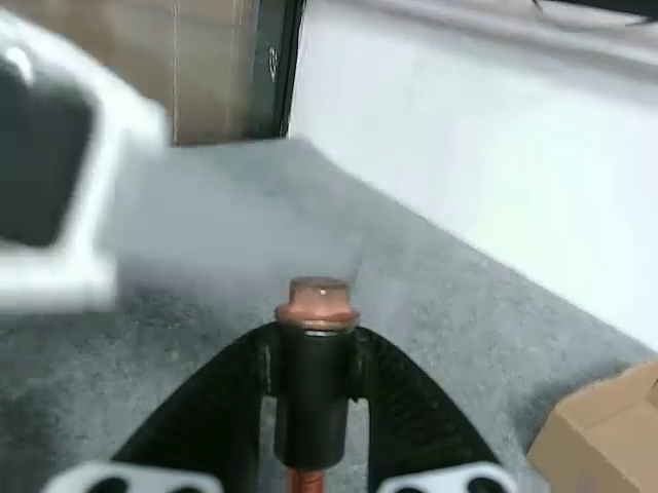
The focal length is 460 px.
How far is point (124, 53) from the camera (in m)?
0.646
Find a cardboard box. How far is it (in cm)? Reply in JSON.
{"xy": [607, 435], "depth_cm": 33.5}
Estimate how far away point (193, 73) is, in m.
0.708
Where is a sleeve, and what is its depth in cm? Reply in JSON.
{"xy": [308, 406], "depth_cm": 11.6}
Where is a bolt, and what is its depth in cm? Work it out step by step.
Position in the image: (317, 301)
Opposite edges: (317, 277), (317, 329)
Apparent size = 329 - 277 = 52 px
True size ≈ 1.4 cm
Depth = focal length × true size / apparent size = 460 × 1.4 / 52 = 12.4 cm
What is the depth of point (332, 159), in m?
0.734
